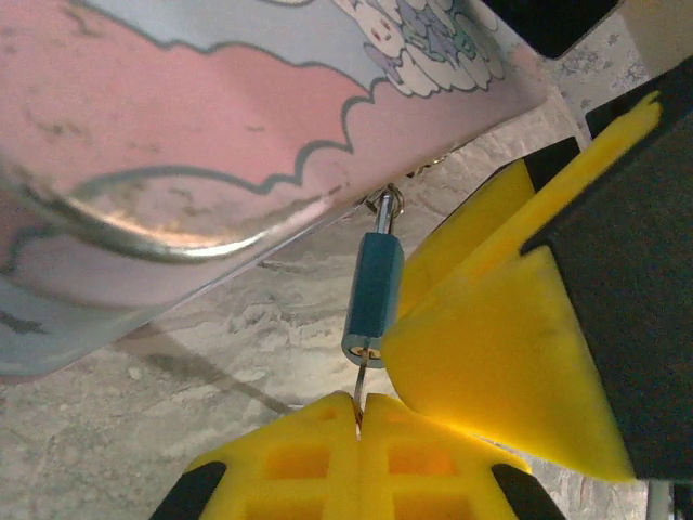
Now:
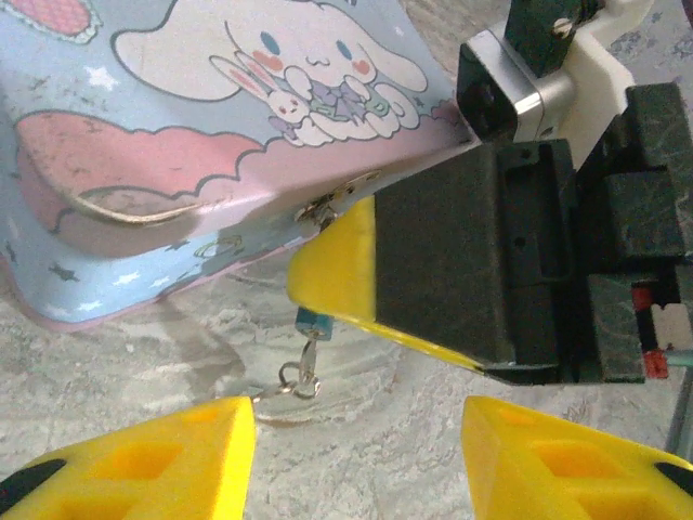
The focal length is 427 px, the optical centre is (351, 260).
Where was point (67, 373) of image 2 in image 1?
[48, 423]
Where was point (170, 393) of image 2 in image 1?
[195, 429]
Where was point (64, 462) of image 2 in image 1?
on the gripper
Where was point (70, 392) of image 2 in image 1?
[56, 452]
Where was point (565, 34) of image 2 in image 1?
moved
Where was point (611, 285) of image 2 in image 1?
out of view
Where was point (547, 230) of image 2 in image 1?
out of view
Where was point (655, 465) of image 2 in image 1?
on the gripper
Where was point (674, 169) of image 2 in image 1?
out of view
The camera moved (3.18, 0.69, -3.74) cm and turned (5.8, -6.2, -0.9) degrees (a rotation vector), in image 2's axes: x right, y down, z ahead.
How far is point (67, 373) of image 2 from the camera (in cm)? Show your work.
In image 1: (48, 423)
Lens distortion: small
Without the rotation = (48, 423) rotated by (-5.8, 6.2, 0.9) degrees = (99, 457)
Shift in y = 457 - 373 = 84 px
Pixels from centre = 457 - 260 = 197 px
Depth = (focal length * move down - pixels from centre * move ahead) / shift = (427 * 0.69 - 197 * (-3.74)) / 84 = (294.63 - (-736.78)) / 84 = 1031.41 / 84 = 12.3 cm
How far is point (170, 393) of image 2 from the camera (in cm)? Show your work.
In image 1: (195, 429)
Lens distortion: small
Without the rotation = (195, 429) rotated by (-5.8, 6.2, 0.9) degrees = (237, 472)
Shift in y = 472 - 393 = 79 px
Pixels from centre = 472 - 260 = 212 px
Depth = (focal length * move down - pixels from centre * move ahead) / shift = (427 * 0.69 - 212 * (-3.74)) / 79 = (294.63 - (-792.88)) / 79 = 1087.51 / 79 = 13.8 cm
